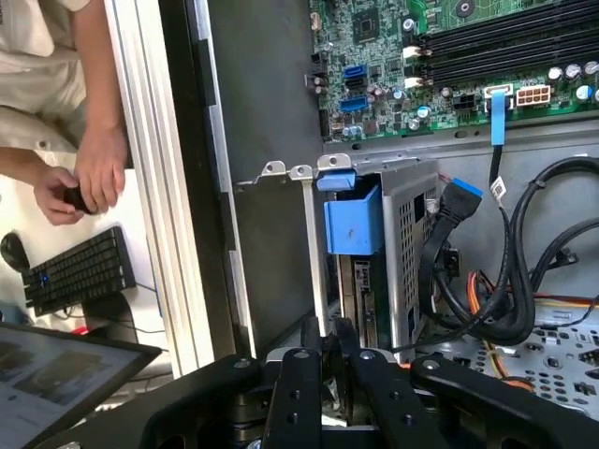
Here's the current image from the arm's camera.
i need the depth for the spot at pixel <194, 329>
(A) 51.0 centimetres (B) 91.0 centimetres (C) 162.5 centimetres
(A)
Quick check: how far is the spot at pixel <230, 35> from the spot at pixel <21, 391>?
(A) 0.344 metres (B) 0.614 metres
(B)
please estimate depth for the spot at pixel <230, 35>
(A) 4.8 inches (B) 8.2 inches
(B)
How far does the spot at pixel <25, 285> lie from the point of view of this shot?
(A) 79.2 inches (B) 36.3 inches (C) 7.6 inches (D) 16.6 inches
(B)
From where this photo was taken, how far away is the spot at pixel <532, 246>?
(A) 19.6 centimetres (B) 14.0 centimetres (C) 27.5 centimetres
(C)
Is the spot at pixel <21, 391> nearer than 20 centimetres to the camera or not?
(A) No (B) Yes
(A)
